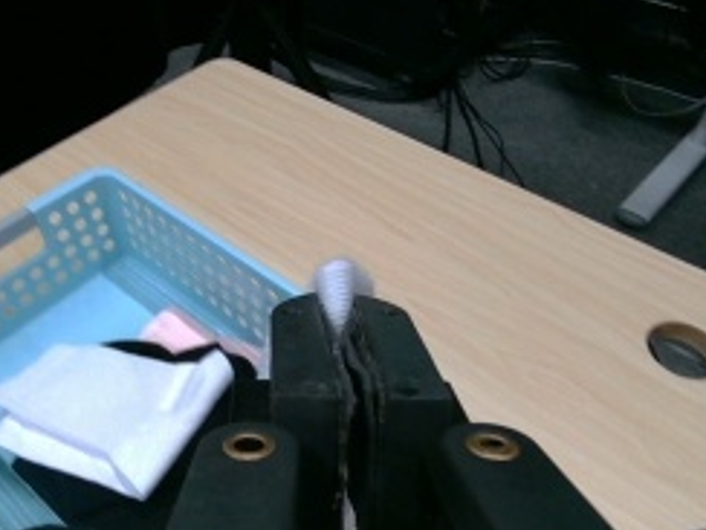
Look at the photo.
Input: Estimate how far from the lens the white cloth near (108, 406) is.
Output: 0.382 m
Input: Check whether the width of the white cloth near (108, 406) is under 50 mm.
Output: No
